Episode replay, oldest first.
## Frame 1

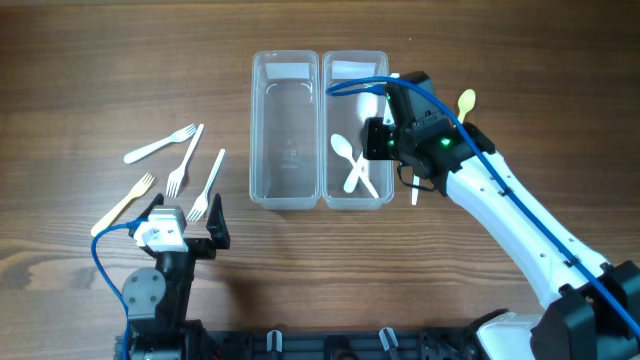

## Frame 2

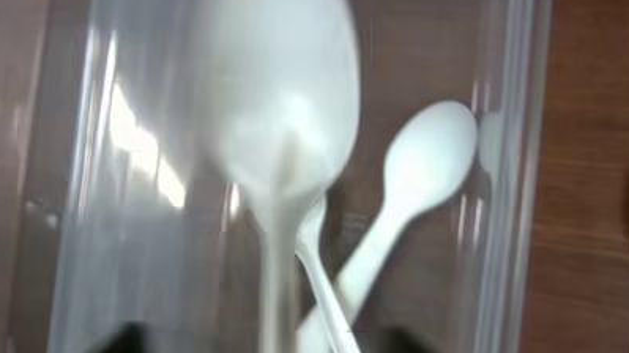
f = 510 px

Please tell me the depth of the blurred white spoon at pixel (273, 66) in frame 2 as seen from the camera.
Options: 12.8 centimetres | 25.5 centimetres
25.5 centimetres
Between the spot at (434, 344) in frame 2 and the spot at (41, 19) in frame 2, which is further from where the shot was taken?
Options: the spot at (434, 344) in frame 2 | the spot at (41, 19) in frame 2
the spot at (41, 19) in frame 2
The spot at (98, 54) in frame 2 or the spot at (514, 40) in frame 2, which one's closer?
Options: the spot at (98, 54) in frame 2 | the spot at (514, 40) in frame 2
the spot at (514, 40) in frame 2
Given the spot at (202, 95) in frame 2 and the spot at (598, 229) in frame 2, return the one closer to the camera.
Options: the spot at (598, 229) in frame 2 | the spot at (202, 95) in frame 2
the spot at (598, 229) in frame 2
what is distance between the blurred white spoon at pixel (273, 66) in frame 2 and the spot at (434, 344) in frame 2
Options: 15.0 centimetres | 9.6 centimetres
15.0 centimetres
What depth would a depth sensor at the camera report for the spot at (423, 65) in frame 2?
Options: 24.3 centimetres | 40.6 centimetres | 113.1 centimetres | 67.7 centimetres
24.3 centimetres
